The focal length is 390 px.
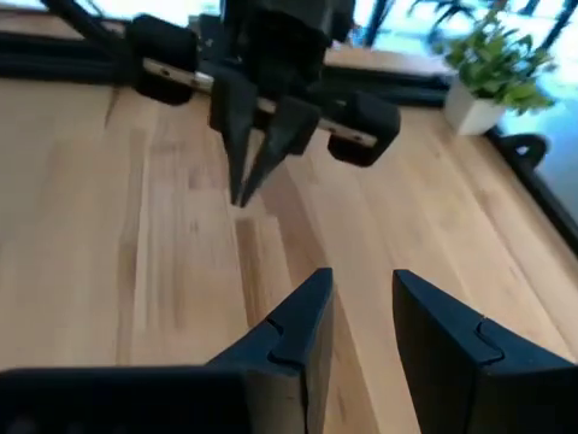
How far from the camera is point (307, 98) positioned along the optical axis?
0.912 feet

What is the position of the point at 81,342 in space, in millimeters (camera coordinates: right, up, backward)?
(-152, -93, -305)

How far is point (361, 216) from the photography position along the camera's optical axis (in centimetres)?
44.1

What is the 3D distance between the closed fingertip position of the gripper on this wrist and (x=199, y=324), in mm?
250

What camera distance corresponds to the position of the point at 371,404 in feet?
0.999

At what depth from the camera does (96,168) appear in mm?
424

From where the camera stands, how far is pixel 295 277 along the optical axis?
0.373 m

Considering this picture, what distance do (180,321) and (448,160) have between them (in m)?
0.418

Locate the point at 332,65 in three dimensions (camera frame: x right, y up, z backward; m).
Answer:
(0.072, 0.242, -0.625)

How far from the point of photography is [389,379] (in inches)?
12.60

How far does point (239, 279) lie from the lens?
0.362 m

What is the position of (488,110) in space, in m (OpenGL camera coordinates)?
(0.296, 0.158, -0.552)

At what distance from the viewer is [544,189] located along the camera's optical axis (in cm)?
51.9

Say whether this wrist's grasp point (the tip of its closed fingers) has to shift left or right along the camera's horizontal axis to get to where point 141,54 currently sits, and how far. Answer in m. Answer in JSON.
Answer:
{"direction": "left", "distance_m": 0.116}

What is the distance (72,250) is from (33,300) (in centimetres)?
5.1

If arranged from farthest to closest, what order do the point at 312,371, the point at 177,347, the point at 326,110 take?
the point at 177,347 > the point at 326,110 > the point at 312,371

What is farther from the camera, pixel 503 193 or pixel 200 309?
pixel 503 193

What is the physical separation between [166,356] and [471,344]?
287 mm

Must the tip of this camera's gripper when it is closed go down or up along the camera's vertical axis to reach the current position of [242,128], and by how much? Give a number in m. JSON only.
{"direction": "up", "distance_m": 0.077}

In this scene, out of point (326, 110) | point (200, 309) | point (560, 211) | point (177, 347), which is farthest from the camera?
point (560, 211)

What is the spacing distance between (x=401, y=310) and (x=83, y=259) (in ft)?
1.078

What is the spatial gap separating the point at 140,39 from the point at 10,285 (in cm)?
21.8

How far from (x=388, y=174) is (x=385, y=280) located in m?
0.167

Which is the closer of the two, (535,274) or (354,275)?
(354,275)

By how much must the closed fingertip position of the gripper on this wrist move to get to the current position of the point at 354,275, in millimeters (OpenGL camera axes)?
(44, -39, -278)

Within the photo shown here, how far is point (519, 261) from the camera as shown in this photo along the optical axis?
0.435m

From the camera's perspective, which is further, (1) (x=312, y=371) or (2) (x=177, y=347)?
(2) (x=177, y=347)
